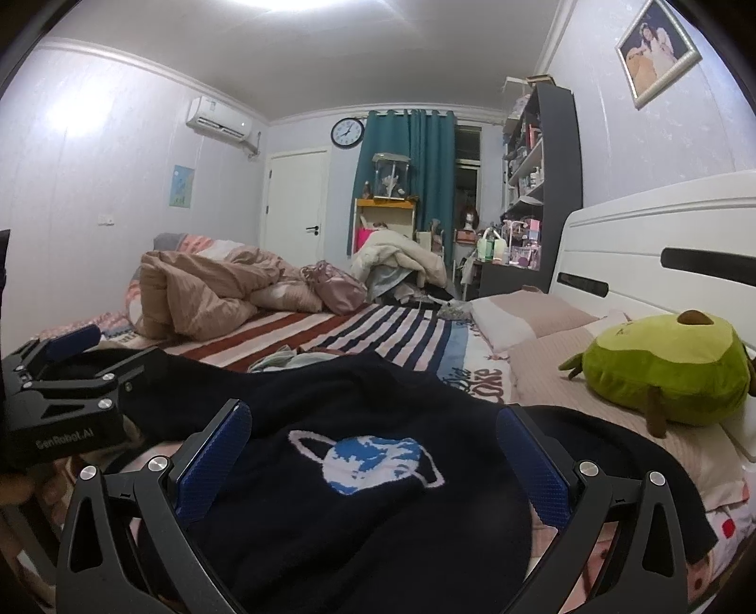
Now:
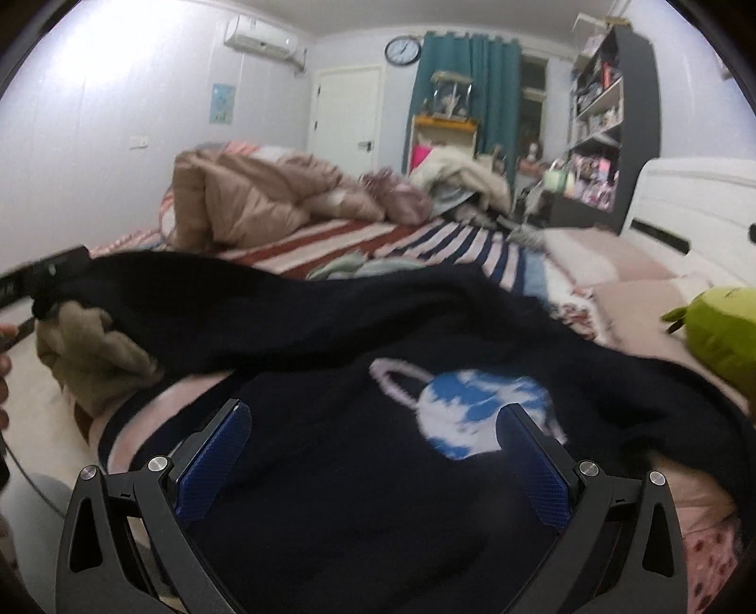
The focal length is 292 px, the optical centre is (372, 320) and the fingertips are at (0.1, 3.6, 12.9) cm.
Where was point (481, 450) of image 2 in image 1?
[363, 488]
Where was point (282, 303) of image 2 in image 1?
[227, 390]
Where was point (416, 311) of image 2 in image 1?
[320, 394]
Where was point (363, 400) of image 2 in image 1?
[282, 459]
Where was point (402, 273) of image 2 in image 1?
[312, 365]
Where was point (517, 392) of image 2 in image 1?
[399, 448]
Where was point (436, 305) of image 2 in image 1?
[335, 388]
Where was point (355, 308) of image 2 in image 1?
[278, 394]
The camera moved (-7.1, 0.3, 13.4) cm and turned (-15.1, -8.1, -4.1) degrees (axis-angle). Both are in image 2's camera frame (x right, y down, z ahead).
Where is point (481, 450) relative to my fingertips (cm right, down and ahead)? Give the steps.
Same point in image 1: (363, 488)
Lens distortion: too large to triangulate
Depth by eye ≈ 22.4 cm
Right of the camera ≈ 9.5 cm
Down from the camera ≈ 11.4 cm
From the fingertips = (right, down, depth) − fingertips = (9.5, 11.4, 22.4) − (0.1, 3.6, 12.9) = (9.4, 7.8, 9.5) cm
Between the fingers? no
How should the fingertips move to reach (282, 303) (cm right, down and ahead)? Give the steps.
Same point in image 1: (227, 390)
Lens distortion: too large to triangulate
Depth by eye ≈ 34.2 cm
Right of the camera ≈ -11.0 cm
Down from the camera ≈ -2.1 cm
From the fingertips = (right, down, depth) − fingertips = (-11.0, -2.1, 34.2) − (0.1, 3.6, 12.9) = (-11.1, -5.7, 21.3) cm
Between the fingers? no
